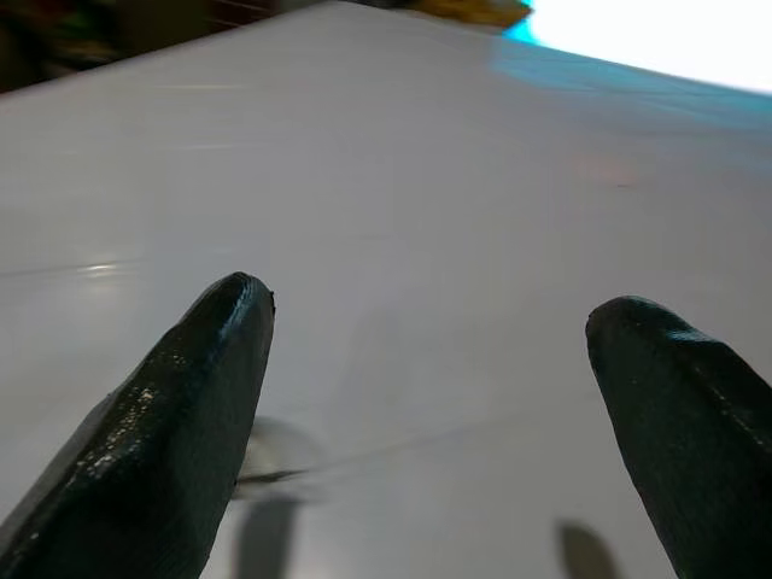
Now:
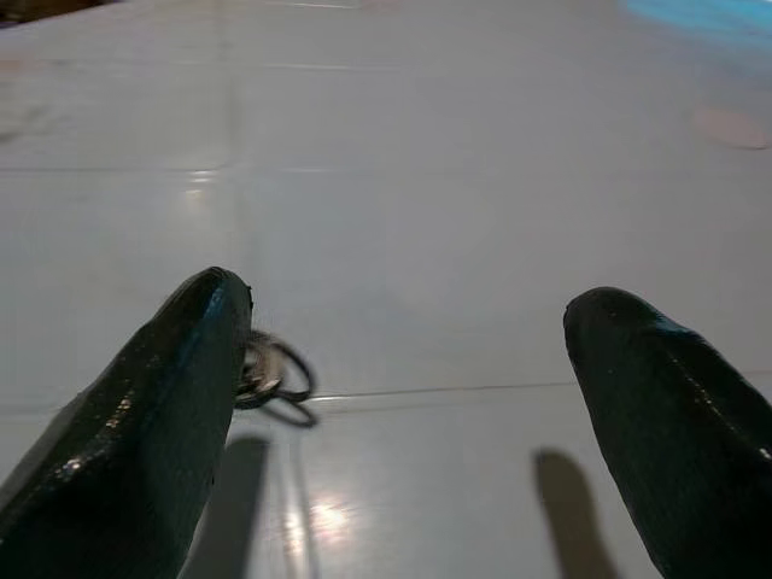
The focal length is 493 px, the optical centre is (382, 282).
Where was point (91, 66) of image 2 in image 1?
[135, 192]
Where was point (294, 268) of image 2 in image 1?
[432, 391]
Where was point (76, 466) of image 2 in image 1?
on the gripper
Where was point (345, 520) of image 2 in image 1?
out of view
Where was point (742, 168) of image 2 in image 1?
[715, 259]
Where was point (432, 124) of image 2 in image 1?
[474, 236]
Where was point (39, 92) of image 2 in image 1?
[96, 223]
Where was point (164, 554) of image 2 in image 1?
on the gripper
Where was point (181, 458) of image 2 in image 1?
on the gripper
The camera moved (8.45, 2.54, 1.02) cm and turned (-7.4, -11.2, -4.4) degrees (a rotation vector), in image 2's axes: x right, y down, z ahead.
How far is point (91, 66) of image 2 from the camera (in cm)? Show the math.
In image 1: (135, 192)
Lens distortion: small
Without the rotation = (135, 192) rotated by (7.4, 11.2, 4.4) degrees = (250, 119)
Disparity in x = 250 - 91 = 159 px
Pixels from centre = 250 - 382 = -132 px
Depth = (focal length * move right - pixels from centre * move ahead) / disparity = (493 * 8.45 - (-132) * 1.02) / 159 = (4165.85 - (-134.64)) / 159 = 4300.49 / 159 = 27.0 cm
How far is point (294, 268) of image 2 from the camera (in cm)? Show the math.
In image 1: (432, 391)
Lens distortion: small
Without the rotation = (432, 391) rotated by (7.4, 11.2, 4.4) degrees = (524, 336)
Disparity in x = 524 - 294 = 230 px
Pixels from centre = 524 - 382 = 142 px
Depth = (focal length * move right - pixels from centre * move ahead) / disparity = (493 * 8.45 - 142 * 1.02) / 230 = (4165.85 - 144.84) / 230 = 4021.01 / 230 = 17.5 cm
